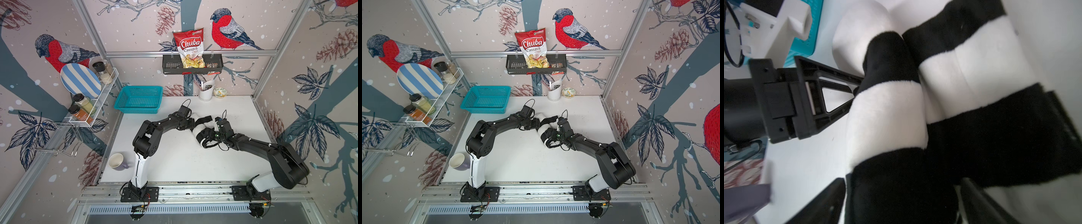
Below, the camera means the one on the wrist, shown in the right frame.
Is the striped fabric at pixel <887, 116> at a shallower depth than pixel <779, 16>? Yes
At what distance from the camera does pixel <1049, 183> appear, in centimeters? Estimated at 9.2 centimeters.
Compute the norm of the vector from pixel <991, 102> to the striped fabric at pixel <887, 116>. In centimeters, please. approx 9.5 centimeters
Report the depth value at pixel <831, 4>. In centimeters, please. That's 36.3 centimeters.
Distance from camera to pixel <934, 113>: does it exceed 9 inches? No
